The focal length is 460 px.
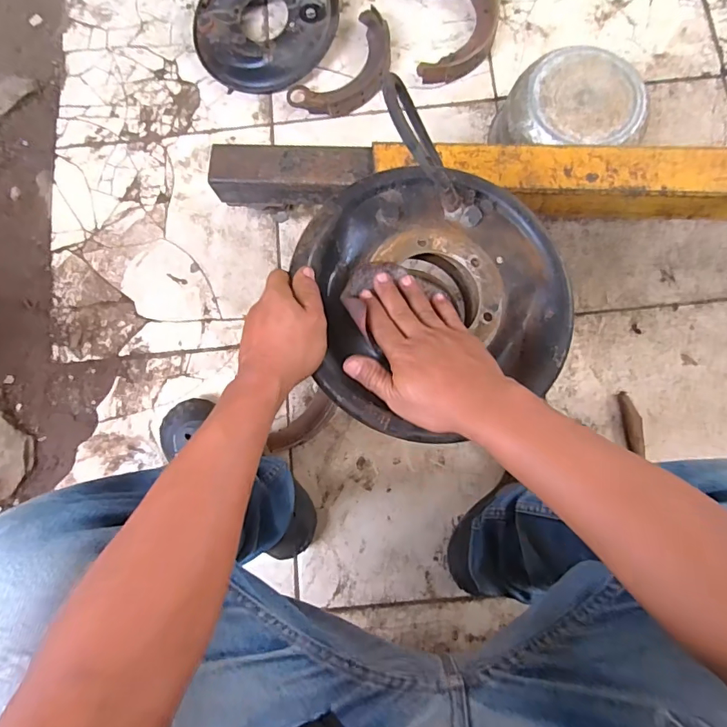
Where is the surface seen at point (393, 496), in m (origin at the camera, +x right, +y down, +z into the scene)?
(0.045, 0.199, 0.711)

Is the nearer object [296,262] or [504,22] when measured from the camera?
[296,262]

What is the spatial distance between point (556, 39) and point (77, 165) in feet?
2.919

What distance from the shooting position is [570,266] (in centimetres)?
74.9

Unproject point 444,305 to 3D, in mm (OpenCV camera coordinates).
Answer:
(76, -55, 430)

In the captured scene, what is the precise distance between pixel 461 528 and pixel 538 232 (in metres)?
0.423

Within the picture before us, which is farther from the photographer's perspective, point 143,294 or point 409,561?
point 143,294

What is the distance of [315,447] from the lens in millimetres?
732

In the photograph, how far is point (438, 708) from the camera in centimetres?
34.7

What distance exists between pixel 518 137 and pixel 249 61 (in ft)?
1.609

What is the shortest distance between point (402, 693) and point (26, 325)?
0.806 m

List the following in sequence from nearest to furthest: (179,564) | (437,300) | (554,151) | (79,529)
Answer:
(179,564), (79,529), (437,300), (554,151)

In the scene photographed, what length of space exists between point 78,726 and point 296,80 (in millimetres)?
889

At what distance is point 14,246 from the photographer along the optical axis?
2.694 ft

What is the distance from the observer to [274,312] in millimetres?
388

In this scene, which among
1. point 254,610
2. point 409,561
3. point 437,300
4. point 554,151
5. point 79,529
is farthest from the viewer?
point 409,561

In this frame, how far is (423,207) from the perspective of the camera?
46.0 centimetres

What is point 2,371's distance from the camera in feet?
2.580

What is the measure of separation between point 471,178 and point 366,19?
0.570 m

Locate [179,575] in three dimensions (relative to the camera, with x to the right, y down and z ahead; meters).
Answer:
(-0.102, 0.117, 0.266)

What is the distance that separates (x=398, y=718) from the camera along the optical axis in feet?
1.131

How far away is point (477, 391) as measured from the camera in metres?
0.340

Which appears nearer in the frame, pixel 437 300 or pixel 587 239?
pixel 437 300
